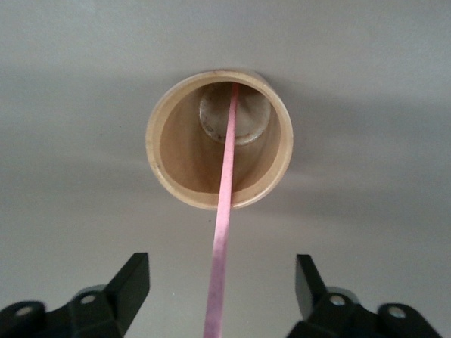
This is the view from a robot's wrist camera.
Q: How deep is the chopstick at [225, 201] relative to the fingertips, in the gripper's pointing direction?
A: Approx. 0.009 m.
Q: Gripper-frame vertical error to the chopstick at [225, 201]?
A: Up 0.034 m.
